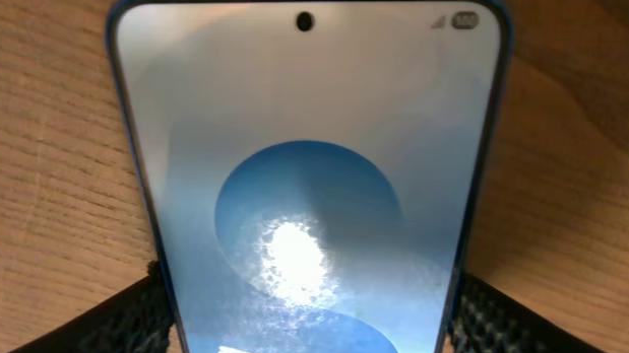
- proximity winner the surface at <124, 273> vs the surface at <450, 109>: the surface at <450, 109>
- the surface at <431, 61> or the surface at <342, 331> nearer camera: the surface at <431, 61>
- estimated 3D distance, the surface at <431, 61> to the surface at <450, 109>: 1 centimetre
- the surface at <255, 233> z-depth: 8 centimetres
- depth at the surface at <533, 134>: 8 centimetres
